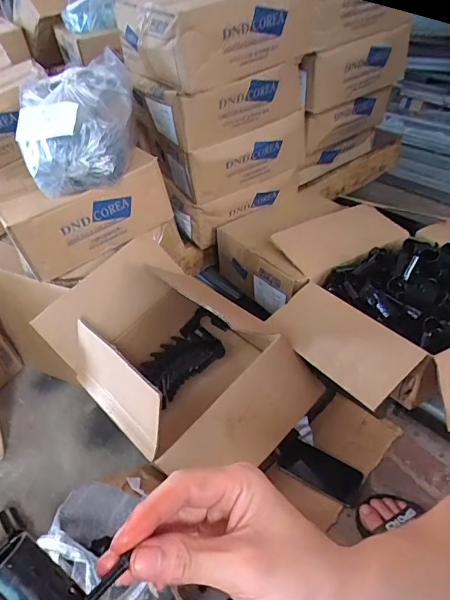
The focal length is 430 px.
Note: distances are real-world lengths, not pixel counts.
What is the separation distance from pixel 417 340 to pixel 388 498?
273 mm

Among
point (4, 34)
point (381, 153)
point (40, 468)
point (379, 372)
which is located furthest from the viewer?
point (4, 34)

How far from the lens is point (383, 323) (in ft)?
2.512

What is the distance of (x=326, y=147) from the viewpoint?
1148 millimetres

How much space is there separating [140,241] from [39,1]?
114.5cm

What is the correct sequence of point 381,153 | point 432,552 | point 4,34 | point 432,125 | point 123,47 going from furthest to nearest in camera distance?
point 432,125 > point 4,34 > point 381,153 > point 123,47 > point 432,552

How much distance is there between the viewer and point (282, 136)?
1.042 meters

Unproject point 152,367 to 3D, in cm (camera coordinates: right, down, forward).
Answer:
(-16.4, 15.3, 96.6)

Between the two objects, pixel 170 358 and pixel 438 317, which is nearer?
pixel 438 317

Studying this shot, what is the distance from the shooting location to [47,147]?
0.790 m

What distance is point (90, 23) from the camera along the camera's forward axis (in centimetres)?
142.1

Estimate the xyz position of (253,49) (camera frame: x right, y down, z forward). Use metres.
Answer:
(0.062, -0.543, 0.930)

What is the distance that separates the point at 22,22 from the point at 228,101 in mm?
1157

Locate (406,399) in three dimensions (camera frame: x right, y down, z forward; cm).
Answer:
(31.9, 17.4, 75.3)

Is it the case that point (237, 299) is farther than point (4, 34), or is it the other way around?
point (4, 34)

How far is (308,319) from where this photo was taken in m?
0.796

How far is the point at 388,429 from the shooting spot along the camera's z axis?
0.851 meters

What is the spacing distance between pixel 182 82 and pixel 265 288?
459 mm

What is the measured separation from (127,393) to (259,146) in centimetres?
65.1

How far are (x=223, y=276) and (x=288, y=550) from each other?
965mm

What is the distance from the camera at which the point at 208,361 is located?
941 mm

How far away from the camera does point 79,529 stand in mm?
720

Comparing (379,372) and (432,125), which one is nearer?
(379,372)
